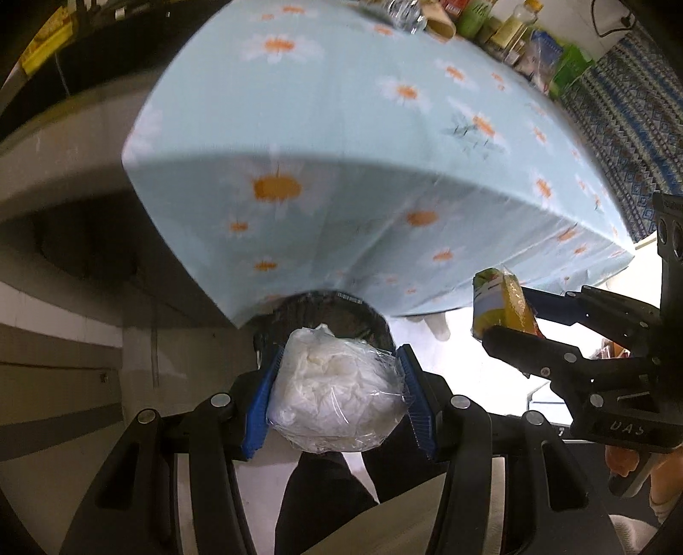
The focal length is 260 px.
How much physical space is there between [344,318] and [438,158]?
39.1 cm

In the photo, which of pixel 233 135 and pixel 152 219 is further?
pixel 152 219

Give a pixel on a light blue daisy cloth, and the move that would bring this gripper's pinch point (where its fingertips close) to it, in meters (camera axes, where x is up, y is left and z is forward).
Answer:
[363,127], offset (0.118, -0.011, -0.009)

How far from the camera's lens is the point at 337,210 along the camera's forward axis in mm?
164

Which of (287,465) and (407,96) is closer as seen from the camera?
(407,96)

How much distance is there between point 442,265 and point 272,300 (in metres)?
0.262

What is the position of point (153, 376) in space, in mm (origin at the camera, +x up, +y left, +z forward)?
(-324, 671, 718)

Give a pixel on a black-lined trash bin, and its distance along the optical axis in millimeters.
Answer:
(341, 314), 487 millimeters

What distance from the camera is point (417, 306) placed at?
533 mm

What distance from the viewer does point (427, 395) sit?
81 mm

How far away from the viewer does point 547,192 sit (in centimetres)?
17.3

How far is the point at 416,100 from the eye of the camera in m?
0.146

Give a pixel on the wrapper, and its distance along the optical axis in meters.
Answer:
[502,305], 0.124 meters

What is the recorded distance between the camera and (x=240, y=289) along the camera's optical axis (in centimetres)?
31.0

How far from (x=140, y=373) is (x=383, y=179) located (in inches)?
39.77

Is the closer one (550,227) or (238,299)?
(550,227)

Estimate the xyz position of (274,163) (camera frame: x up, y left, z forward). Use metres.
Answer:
(0.057, 0.032, 0.112)

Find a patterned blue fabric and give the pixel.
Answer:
(631, 111)

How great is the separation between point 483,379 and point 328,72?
1.336 meters

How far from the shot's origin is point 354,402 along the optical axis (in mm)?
84

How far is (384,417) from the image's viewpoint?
0.087m
